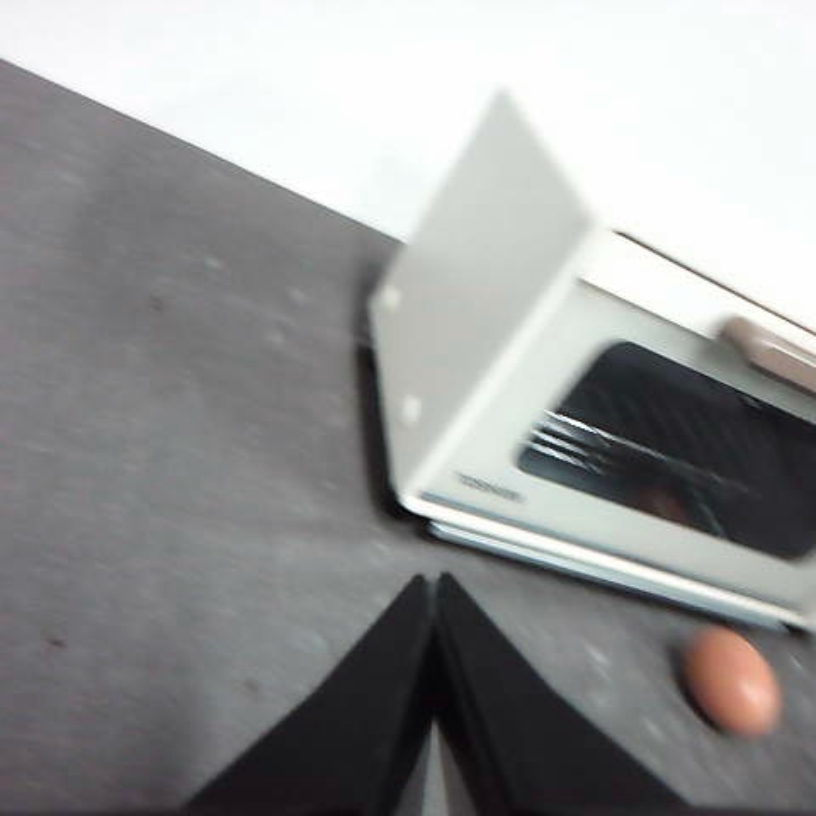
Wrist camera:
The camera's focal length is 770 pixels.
What left-right and up-down translation of the end effector aligns it with the egg, leaving depth alone? Answer in centimeters.
Right by 16.3 centimetres; down by 22.1 centimetres
Along the gripper's axis, how far is the egg ahead of the jaws? Answer in centimeters.
24.0 centimetres
